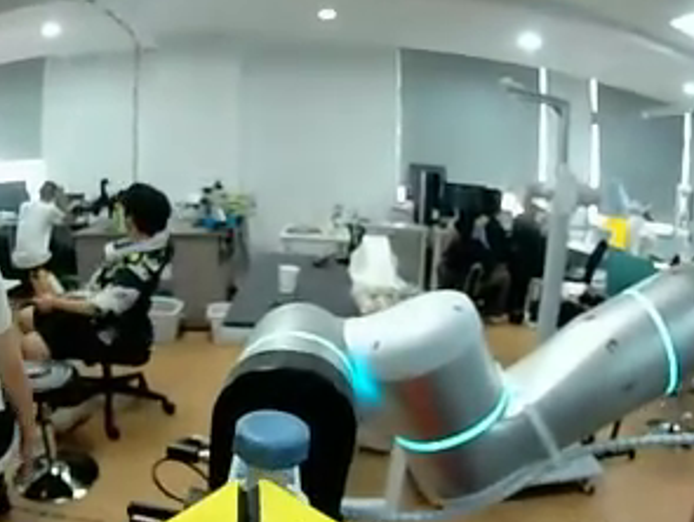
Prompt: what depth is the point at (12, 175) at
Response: 4431 millimetres

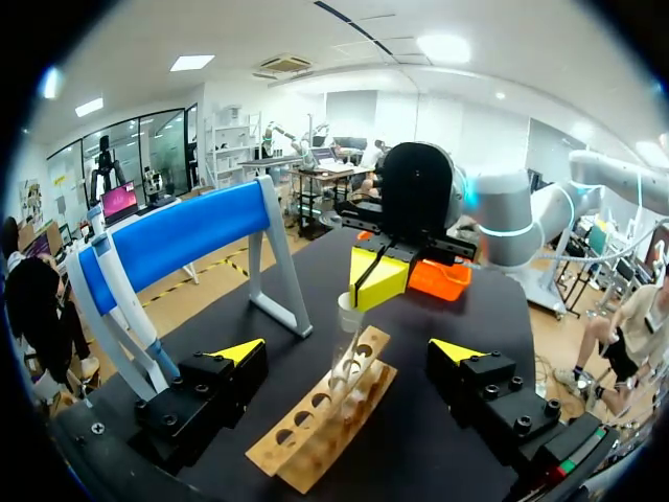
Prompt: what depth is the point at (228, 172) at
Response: 3733 millimetres

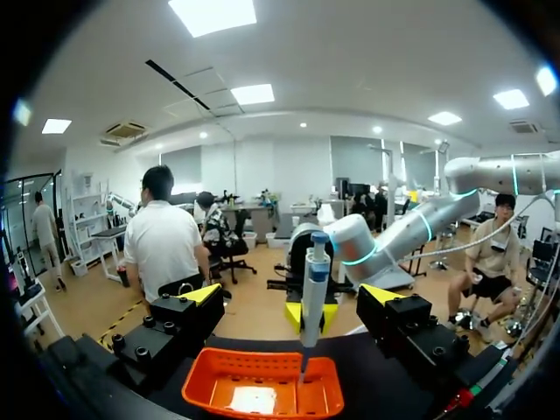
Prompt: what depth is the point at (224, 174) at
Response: 4863 millimetres

